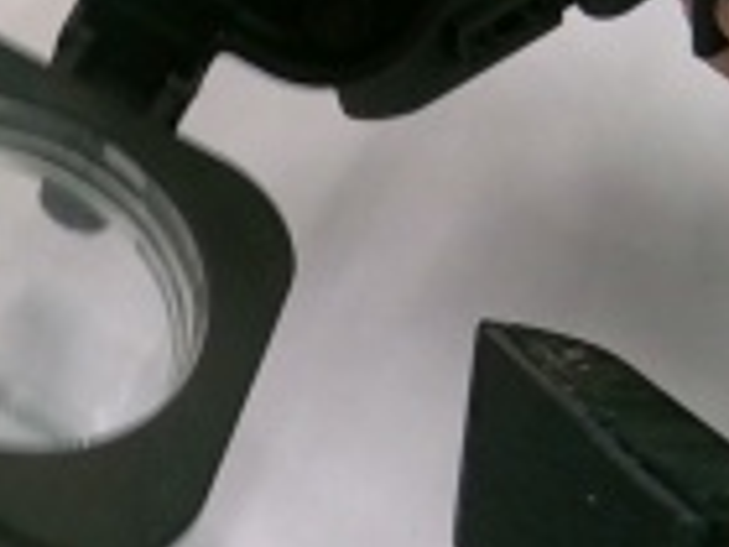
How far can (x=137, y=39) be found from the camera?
0.177 meters

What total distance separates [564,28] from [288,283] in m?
0.268

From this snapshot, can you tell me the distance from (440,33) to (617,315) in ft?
0.489

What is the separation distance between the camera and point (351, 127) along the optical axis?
0.328 meters

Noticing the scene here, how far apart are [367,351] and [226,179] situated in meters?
0.115

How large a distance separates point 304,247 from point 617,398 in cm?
19.9

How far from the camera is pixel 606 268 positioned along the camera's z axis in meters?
0.343

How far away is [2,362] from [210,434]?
102 millimetres

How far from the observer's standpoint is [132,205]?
0.554 feet

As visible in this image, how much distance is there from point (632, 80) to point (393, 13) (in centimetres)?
25.1

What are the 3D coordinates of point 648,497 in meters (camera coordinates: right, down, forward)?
(0.019, 0.015, 0.082)

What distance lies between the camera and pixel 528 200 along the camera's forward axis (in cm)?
34.5

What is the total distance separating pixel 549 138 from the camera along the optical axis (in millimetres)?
368

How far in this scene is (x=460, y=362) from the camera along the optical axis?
0.293 metres

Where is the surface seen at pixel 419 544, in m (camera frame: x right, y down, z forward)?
(0.011, 0.060, 0.253)

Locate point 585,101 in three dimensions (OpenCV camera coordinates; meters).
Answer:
(0.066, -0.053, 0.389)

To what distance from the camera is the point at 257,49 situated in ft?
0.580

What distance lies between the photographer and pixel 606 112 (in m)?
0.390
